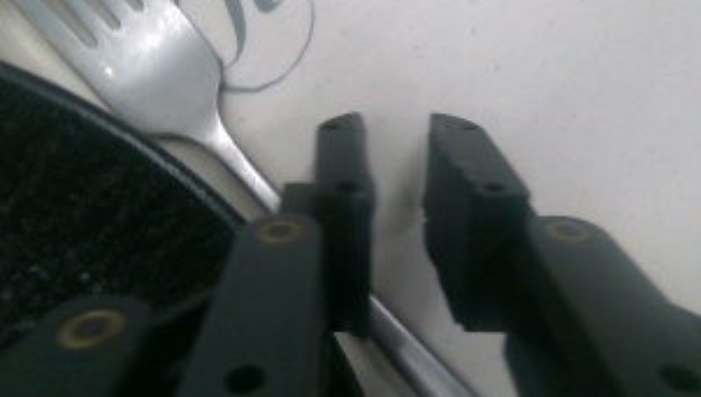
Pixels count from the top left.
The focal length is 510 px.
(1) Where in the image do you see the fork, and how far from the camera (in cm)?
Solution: (x=142, y=52), 10.4 centimetres
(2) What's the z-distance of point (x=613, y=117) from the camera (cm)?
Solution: 11.7
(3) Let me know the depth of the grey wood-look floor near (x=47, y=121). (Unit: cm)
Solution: No grey wood-look floor in this image.
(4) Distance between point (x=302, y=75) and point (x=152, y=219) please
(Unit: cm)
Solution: 4.4
